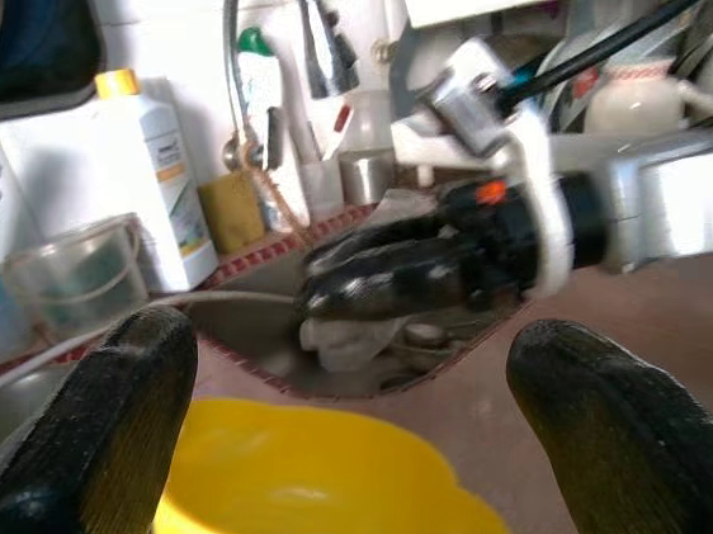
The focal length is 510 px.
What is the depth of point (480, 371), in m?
0.335
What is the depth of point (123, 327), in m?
0.086
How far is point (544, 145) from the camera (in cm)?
22.2
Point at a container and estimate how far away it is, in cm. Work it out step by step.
Location: (80, 280)
Edges: (65, 233), (101, 325)
Size in pixels = √((101 - 65)² + (325 - 233)²) = 99 px
True size ≈ 9.2 cm
Depth = focal length · true size / size in pixels = 510 · 9.2 / 99 = 47.4 cm
